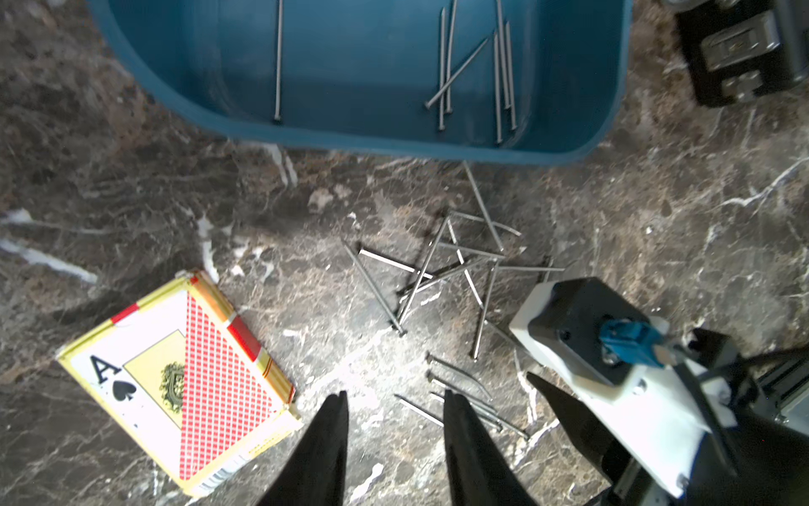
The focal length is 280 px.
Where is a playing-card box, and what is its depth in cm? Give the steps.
Position in the image: (172, 364)
Opposite edges: (127, 308), (244, 464)
Apparent span = sqrt((244 - 127)**2 + (464 - 308)**2) = 195 px
Actual span ~ 10.2 cm
Depth = focal length * actual span / apparent span = 280 * 10.2 / 195 = 14.6 cm
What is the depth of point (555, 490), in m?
0.27
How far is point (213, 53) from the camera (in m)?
0.15
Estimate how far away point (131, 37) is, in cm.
10.5
